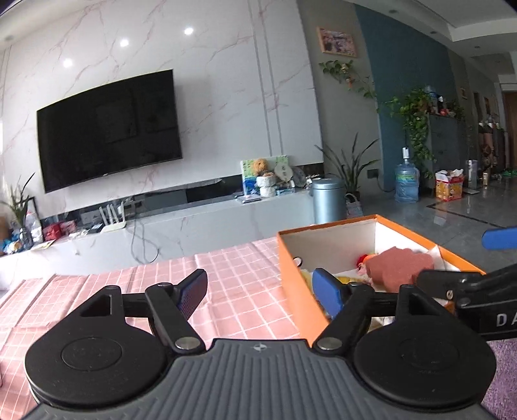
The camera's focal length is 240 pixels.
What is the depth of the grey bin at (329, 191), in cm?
173.2
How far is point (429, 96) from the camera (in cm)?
204.9
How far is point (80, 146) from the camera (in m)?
1.376
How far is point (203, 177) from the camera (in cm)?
180.7
